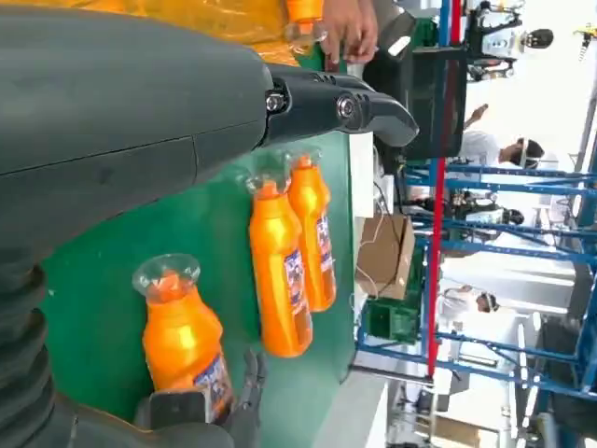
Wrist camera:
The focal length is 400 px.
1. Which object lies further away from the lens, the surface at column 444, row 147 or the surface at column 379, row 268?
the surface at column 444, row 147
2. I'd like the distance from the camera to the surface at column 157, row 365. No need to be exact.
40 cm
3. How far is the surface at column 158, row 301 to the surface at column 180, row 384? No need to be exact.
9 cm
